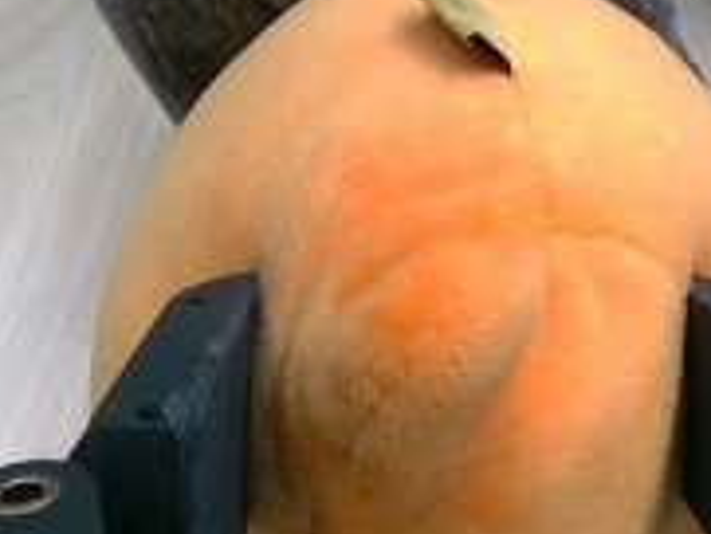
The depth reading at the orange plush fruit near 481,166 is 8.1 cm.
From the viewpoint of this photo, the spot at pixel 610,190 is 8.2 cm away.
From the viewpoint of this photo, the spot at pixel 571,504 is 7.6 cm away.
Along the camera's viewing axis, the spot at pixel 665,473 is 8.2 cm out.
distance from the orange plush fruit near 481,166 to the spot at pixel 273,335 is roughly 2.7 cm
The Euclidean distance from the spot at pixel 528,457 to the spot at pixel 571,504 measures 0.6 cm.
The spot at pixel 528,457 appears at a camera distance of 7.5 cm.
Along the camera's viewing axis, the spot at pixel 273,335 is 8.7 cm out.
